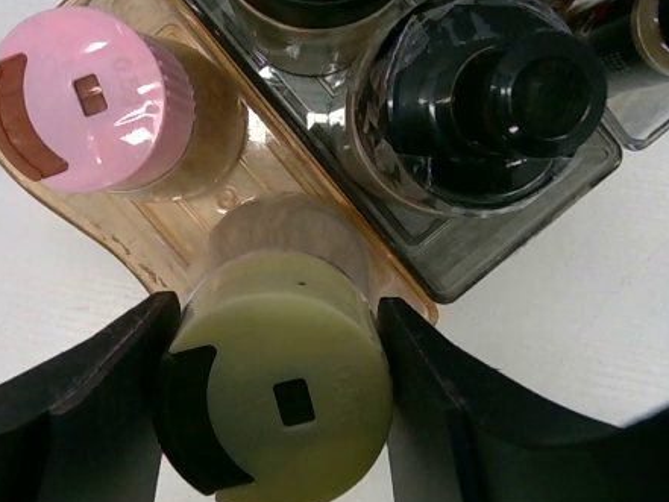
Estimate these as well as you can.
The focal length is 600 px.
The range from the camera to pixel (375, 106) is 15 cm.
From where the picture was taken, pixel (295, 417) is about 11 cm away.
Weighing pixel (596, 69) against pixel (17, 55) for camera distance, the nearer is pixel (596, 69).
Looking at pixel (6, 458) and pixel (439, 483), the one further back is pixel (439, 483).
